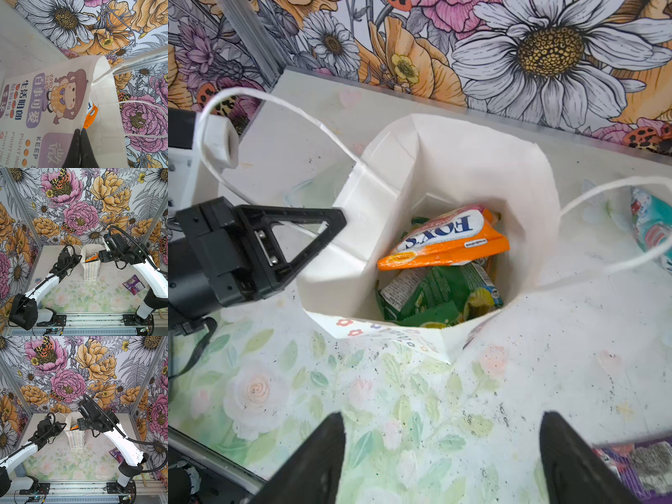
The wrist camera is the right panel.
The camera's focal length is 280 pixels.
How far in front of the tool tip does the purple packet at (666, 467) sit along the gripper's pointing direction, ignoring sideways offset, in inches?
Approx. 6.1 in.
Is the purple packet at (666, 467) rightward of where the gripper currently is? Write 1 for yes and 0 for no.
1
